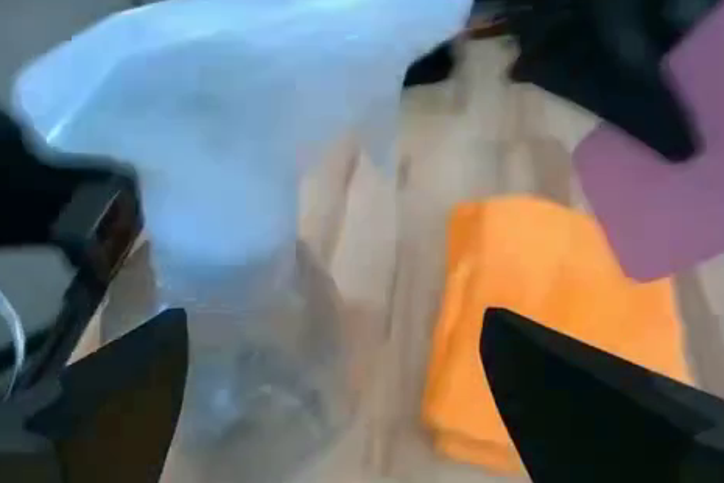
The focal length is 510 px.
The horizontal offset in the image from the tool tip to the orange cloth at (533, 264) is 15.7 cm to the right.
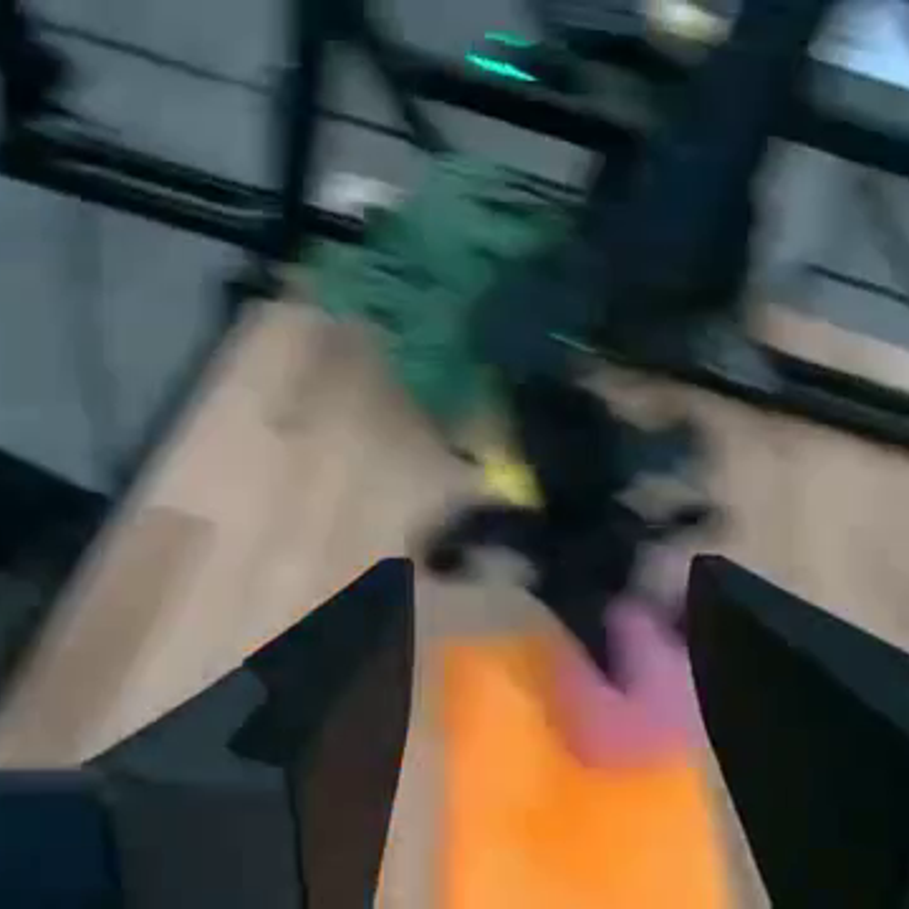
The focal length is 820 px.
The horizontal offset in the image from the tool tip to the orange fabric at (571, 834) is 3.7 cm to the right.
